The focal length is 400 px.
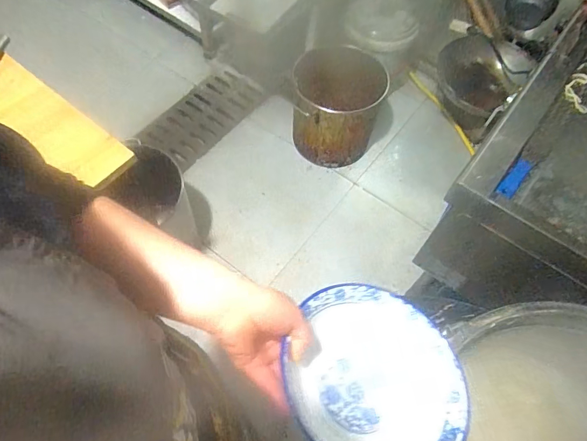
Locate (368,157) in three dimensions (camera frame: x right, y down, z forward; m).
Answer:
(0.323, -0.274, 1.748)

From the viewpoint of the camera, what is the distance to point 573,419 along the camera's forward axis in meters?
0.69

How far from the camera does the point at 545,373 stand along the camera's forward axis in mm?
744

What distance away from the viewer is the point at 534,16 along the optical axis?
1655 millimetres

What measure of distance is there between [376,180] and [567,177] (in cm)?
91.6

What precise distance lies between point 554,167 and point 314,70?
0.90 m

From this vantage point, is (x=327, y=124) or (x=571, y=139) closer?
(x=571, y=139)

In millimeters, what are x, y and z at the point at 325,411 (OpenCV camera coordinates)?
(35, 209, 443)

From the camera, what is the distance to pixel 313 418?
1.415 feet

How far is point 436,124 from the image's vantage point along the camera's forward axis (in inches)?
71.62

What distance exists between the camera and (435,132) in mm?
1805

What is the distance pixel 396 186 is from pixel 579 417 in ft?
3.79

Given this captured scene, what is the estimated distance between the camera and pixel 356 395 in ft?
1.52

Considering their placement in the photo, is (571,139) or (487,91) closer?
(571,139)

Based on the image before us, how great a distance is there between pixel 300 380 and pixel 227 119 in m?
1.46

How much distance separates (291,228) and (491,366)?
873 mm

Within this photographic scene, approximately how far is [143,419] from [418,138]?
70.01 inches

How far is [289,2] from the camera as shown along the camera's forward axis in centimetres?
144.8

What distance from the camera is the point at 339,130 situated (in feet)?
5.07

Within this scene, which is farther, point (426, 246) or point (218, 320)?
point (426, 246)

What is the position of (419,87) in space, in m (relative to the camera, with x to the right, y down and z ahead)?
(0.588, -0.618, 1.879)

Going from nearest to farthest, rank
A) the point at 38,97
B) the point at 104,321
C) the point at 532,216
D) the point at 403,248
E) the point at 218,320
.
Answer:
1. the point at 104,321
2. the point at 218,320
3. the point at 532,216
4. the point at 38,97
5. the point at 403,248

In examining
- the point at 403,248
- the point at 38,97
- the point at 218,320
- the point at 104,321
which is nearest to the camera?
the point at 104,321
